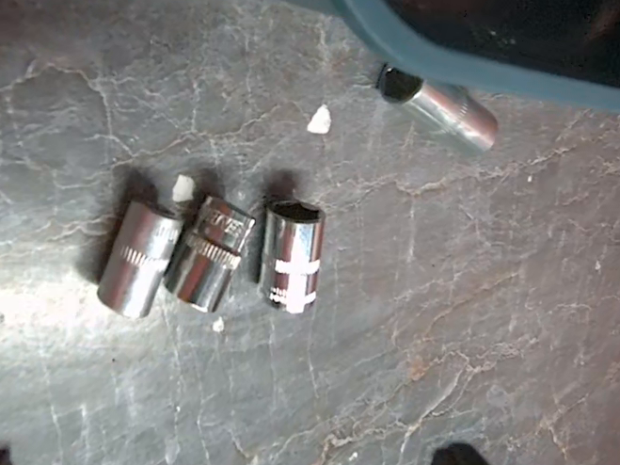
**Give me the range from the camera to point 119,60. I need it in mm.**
139 mm

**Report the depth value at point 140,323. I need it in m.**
0.170 m

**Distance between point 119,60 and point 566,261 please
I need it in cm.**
25.4 cm

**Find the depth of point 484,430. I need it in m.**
0.324 m

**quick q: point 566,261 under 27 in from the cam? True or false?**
true

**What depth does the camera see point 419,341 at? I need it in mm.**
264 mm

